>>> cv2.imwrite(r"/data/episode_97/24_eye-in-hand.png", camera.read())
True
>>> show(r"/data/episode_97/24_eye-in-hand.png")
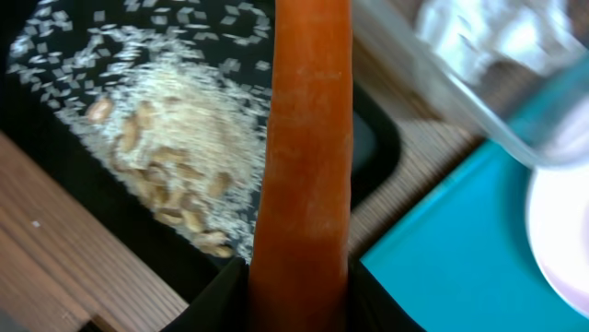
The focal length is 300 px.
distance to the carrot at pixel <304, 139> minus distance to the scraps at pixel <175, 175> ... -14.9 cm
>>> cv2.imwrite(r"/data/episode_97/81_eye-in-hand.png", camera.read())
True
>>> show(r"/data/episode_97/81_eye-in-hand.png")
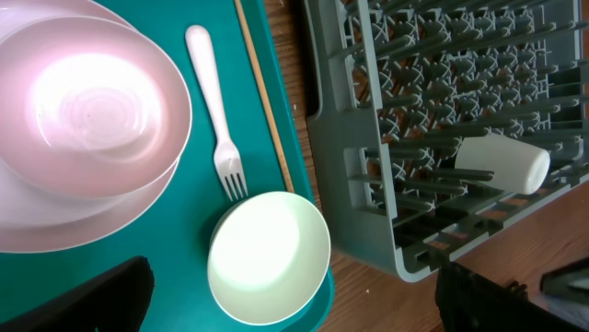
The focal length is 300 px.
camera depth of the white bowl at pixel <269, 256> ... 31.0 cm
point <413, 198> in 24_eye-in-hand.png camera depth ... 22.4 cm
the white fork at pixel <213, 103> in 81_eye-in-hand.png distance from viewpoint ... 27.1 cm
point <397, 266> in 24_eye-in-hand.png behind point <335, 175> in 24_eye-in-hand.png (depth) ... 15.6 cm
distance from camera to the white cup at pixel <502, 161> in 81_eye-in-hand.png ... 35.9 cm
